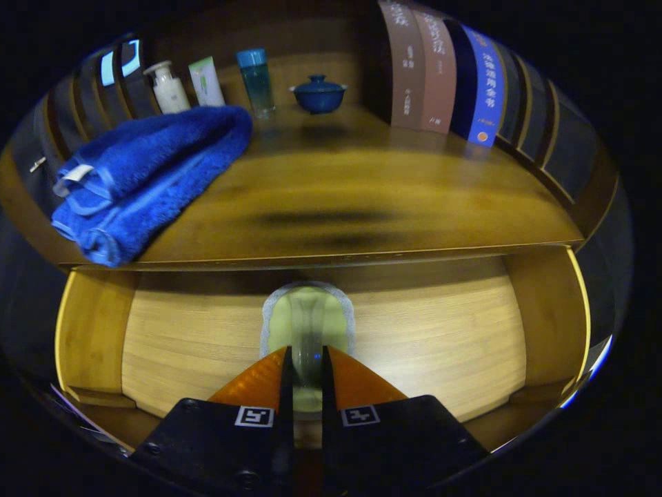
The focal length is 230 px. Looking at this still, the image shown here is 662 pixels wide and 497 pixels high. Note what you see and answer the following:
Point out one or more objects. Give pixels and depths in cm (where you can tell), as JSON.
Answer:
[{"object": "open wooden drawer", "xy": [89, 331]}, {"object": "white pump bottle", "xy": [167, 88]}, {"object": "white-and-green tube", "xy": [206, 82]}, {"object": "teal transparent bottle", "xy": [257, 79]}, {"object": "dark blue lidded ceramic bowl", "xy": [318, 95], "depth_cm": 21.2}, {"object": "light wood drawer floor", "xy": [427, 346]}]

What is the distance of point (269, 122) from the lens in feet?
0.80

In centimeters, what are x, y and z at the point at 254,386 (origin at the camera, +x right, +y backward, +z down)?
(-3.3, -7.9, 7.1)

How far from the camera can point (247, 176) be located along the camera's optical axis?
162 millimetres

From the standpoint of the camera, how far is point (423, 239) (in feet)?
0.39

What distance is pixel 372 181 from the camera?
6.03 inches

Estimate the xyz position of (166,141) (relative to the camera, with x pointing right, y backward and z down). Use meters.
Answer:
(-0.110, -0.107, -0.088)

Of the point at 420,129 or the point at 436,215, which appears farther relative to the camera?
the point at 420,129

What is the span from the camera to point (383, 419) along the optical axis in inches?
2.04

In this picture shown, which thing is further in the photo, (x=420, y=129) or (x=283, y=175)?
(x=420, y=129)

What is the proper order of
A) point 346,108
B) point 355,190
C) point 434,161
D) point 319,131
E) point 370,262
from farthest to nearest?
point 346,108 > point 319,131 > point 434,161 > point 355,190 > point 370,262

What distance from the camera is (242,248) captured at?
4.61 inches

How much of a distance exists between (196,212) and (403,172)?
15.7 centimetres

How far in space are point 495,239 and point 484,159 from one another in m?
0.14

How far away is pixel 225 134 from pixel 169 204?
0.09m

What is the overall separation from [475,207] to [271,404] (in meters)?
0.18

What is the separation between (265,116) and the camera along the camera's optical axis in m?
0.26

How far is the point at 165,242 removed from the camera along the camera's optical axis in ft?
0.39
